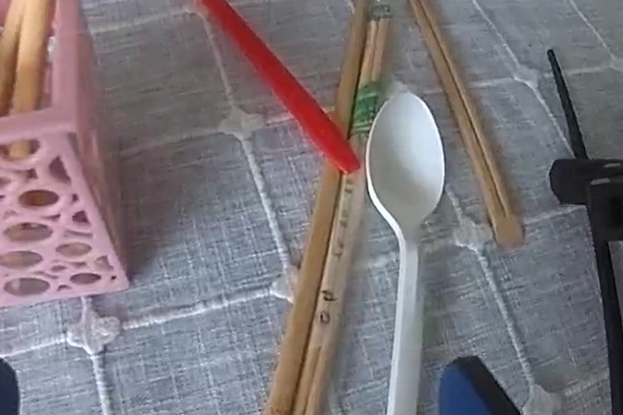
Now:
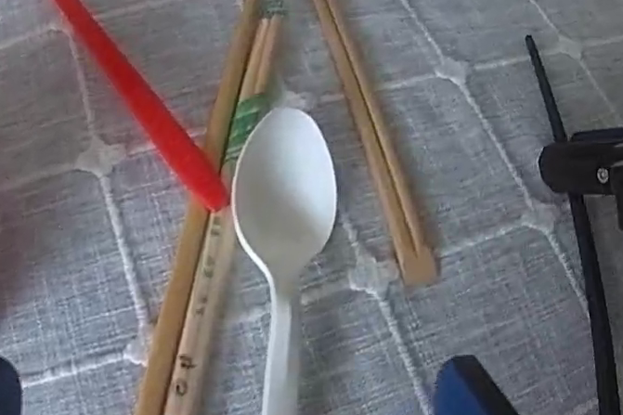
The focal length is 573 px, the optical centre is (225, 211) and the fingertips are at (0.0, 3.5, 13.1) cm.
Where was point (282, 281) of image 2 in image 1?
[408, 233]
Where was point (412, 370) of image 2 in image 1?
[506, 314]
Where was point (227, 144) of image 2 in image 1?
[353, 120]
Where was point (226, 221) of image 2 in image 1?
[357, 181]
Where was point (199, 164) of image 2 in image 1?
[332, 134]
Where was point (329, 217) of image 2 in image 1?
[439, 185]
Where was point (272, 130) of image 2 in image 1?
[394, 110]
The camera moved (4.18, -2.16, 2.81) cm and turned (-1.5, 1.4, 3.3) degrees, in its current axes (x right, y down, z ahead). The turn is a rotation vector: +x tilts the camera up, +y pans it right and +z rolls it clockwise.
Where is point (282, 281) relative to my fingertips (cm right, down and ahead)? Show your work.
Match in image 1: (408, 233)
Lens distortion: small
Without the rotation = (408, 233) rotated by (1.5, -1.4, -3.3) degrees = (393, 208)
Parallax in x = 393 - 282 = 111 px
Pixels from centre = 393 - 225 = 168 px
Depth = (focal length × move right - pixels from centre × move ahead) / parallax = (573 × 4.18 - 168 × 2.81) / 111 = (2395.14 - 472.08) / 111 = 1923.06 / 111 = 17.3 cm
Right of the camera = (x - centre x) × depth / focal length = (282 - 225) × 17.3 / 573 = 1.7 cm
Down from the camera = (y - centre y) × depth / focal length = (281 - 211) × 17.3 / 573 = 2.1 cm
From the fingertips = (right, down, depth) - fingertips = (1.7, 2.1, 17.3) - (0.0, 3.5, 13.1) = (1.7, -1.4, 4.2) cm
Between the fingers? no
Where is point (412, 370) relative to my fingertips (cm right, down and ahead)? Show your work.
Match in image 1: (506, 314)
Lens distortion: noticeable, but triangulation still works here
Without the rotation = (506, 314) rotated by (1.5, -1.4, -3.3) degrees = (493, 282)
Parallax in y = 282 - 370 = -88 px
Pixels from centre = 282 - 211 = 71 px
Depth = (focal length × move down - pixels from centre × move ahead) / parallax = (573 × (-2.16) - 71 × 2.81) / (-88) = (-1237.68 - 199.51) / (-88) = -1437.19 / (-88) = 16.3 cm
Right of the camera ≈ 5.7 cm
Down from the camera ≈ 4.9 cm
From the fingertips = (right, down, depth) - fingertips = (5.7, 4.9, 16.3) - (0.0, 3.5, 13.1) = (5.7, 1.4, 3.2) cm
Between the fingers? no
